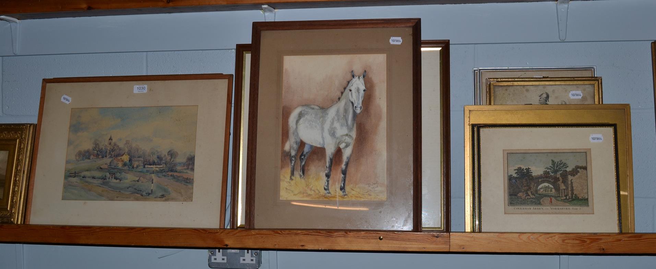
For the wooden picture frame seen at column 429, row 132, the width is fifty-eight centimetres.
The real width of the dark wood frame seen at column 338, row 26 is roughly forty-six centimetres.
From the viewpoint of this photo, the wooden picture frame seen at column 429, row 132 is one hundred seventy-four centimetres away.
